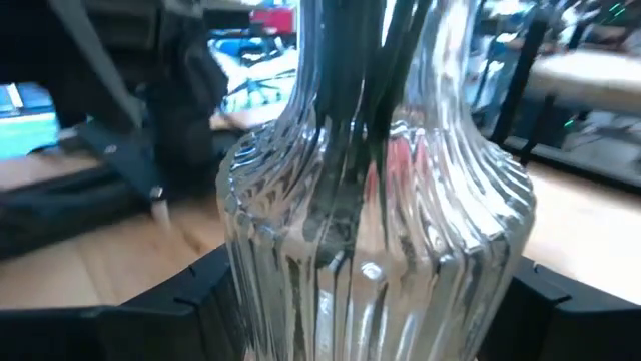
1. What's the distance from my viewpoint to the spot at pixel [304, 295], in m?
0.061 meters
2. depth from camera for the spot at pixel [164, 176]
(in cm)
29.6 centimeters
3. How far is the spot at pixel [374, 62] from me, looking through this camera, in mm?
60 millimeters
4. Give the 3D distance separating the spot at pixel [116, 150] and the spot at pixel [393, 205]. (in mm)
354 millimeters
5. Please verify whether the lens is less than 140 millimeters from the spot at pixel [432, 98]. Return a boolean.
true
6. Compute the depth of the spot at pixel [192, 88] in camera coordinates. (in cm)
27.3 centimeters
